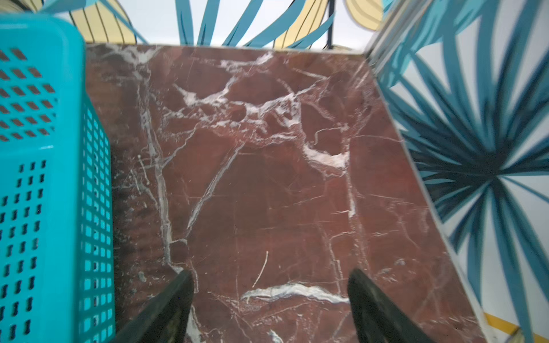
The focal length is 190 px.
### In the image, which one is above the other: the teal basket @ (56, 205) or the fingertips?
the teal basket @ (56, 205)

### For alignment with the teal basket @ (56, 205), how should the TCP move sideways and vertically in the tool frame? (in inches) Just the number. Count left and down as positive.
4.3, -1.1

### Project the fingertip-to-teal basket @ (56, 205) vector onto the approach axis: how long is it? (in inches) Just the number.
0.7

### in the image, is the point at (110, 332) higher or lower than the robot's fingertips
lower

